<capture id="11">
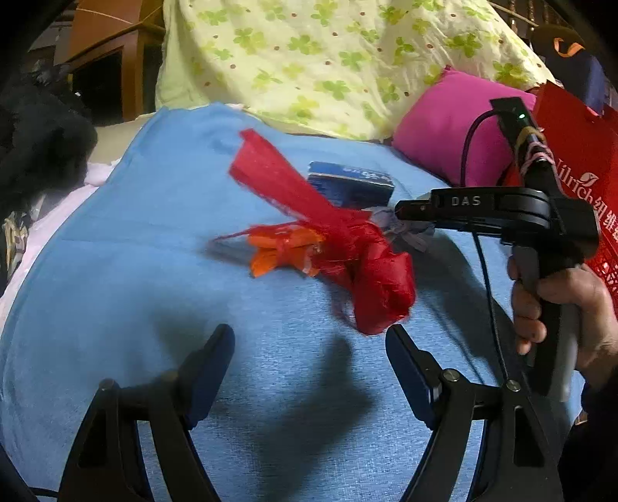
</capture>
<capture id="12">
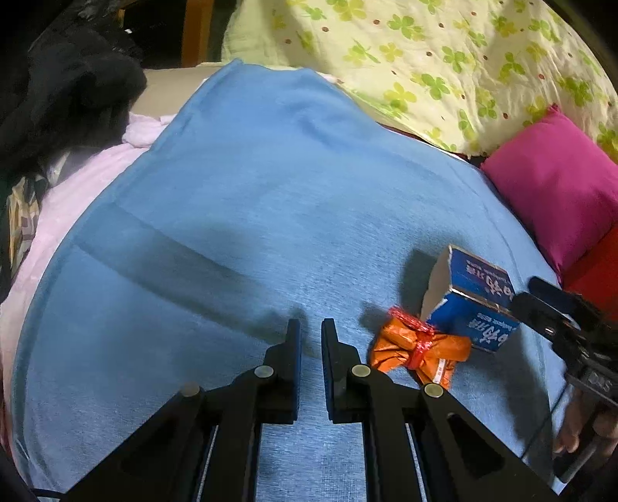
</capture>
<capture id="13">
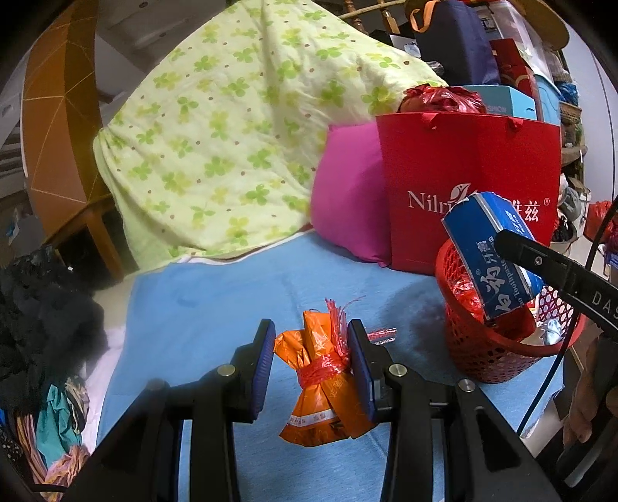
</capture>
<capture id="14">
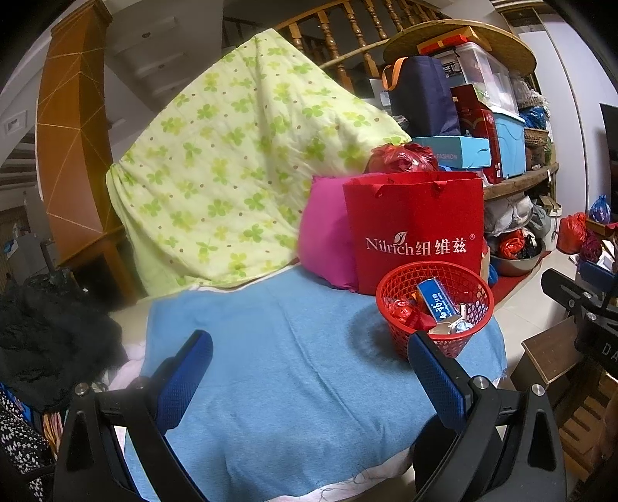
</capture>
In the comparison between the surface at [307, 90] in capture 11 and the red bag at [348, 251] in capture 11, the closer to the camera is the red bag at [348, 251] in capture 11.
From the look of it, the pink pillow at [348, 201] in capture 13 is 54.1 cm from the camera.
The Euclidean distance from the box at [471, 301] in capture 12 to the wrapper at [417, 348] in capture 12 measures 5.3 cm.
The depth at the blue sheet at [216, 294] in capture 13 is 62.8 cm.
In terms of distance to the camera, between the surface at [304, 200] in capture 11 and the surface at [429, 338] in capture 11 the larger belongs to the surface at [429, 338] in capture 11.
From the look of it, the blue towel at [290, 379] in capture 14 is 47.0 cm from the camera.
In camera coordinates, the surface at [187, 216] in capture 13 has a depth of 86.3 cm.
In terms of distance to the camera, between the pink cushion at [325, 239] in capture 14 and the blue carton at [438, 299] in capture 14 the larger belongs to the pink cushion.
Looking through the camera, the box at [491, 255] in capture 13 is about 12.9 cm away.
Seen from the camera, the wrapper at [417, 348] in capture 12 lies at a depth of 13.9 cm.
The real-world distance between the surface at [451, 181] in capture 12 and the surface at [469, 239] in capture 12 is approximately 15.4 cm.
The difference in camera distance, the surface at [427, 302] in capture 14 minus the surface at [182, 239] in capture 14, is -65.0 cm.
